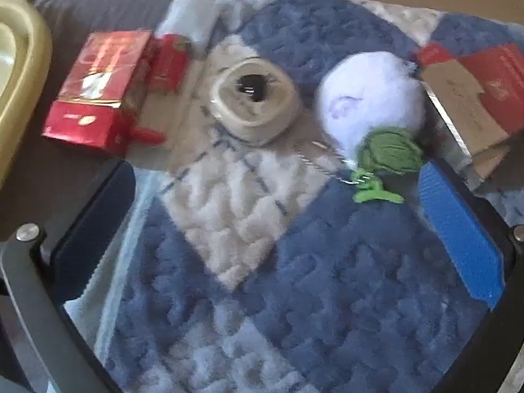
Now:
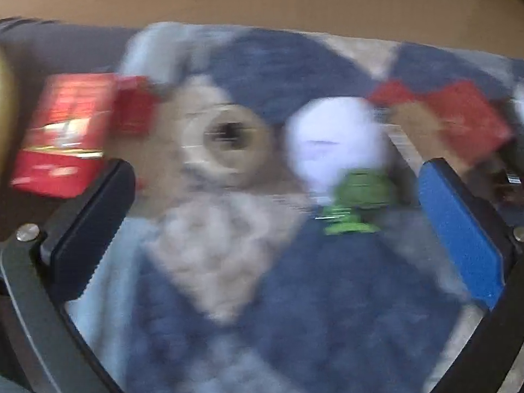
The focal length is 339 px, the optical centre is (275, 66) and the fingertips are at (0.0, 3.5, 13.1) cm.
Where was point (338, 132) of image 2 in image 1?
[367, 87]
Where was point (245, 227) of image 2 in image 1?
[265, 187]
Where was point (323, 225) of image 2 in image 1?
[352, 191]
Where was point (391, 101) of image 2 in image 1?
[428, 61]
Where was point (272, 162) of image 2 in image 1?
[302, 122]
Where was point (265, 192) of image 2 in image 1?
[292, 151]
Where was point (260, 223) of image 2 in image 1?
[281, 184]
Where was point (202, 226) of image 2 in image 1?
[220, 182]
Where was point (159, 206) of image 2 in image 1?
[181, 160]
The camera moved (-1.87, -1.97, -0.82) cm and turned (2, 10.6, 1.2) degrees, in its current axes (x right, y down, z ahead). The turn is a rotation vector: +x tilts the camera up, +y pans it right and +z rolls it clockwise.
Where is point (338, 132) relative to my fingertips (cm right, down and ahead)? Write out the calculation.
In image 1: (367, 87)
Lens distortion: small
With the camera's turn undone = (367, 87) rotated by (-2, -10.6, -1.2) degrees = (303, 97)
Disparity in x = 303 - 338 = -35 px
Pixels from centre = 303 - 275 = 28 px
Depth = (focal length × move right - pixels from centre × move ahead) / disparity = (339 × (-1.87) - 28 × (-0.82)) / (-35) = (-633.93 - (-22.96)) / (-35) = -610.97 / (-35) = 17.5 cm
Right of the camera ≈ 3.4 cm
Down from the camera ≈ 3.5 cm
From the fingertips = (right, down, depth) - fingertips = (3.4, 3.5, 17.5) - (0.0, 3.5, 13.1) = (3.4, 0.0, 4.4) cm
Between the fingers? no
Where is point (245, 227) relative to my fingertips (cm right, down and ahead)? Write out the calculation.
In image 1: (265, 187)
Lens distortion: noticeable, but triangulation still works here
With the camera's turn undone = (265, 187) rotated by (-2, -10.6, -1.2) degrees = (203, 204)
Disparity in x = 203 - 245 = -42 px
Pixels from centre = 203 - 275 = -72 px
Depth = (focal length × move right - pixels from centre × move ahead) / disparity = (339 × (-1.87) - (-72) × (-0.82)) / (-42) = (-633.93 - 59.04) / (-42) = -692.97 / (-42) = 16.5 cm
Right of the camera ≈ -1.6 cm
Down from the camera ≈ 8.6 cm
From the fingertips = (right, down, depth) - fingertips = (-1.6, 8.6, 16.5) - (0.0, 3.5, 13.1) = (-1.6, 5.1, 3.4) cm
Between the fingers? no
